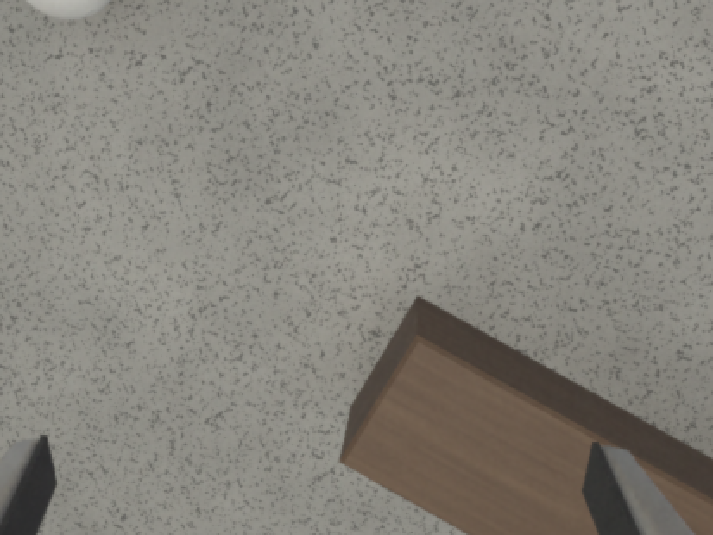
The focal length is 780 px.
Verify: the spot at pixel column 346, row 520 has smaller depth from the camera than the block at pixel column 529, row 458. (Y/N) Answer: N.
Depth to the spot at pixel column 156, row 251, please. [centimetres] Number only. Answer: 23.5
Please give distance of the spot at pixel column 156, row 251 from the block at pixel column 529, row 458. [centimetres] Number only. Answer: 12.1
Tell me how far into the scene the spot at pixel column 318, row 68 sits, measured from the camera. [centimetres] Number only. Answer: 21.8
